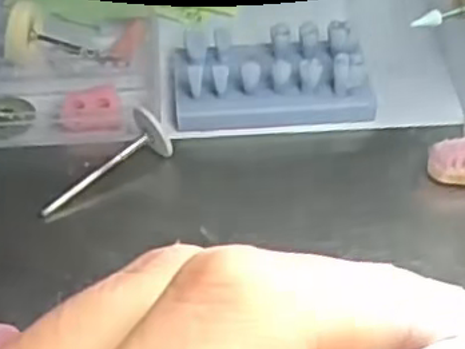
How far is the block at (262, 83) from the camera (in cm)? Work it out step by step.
Edges: (173, 86), (368, 74)
Actual size: about 6.9 cm
Size in pixels = sqrt((368 - 173)^2 + (86 - 74)^2) = 195 px
Focal length: about 790 px
Distance = focal length * actual size / size in pixels = 790 * 6.9 / 195 = 28.0 cm
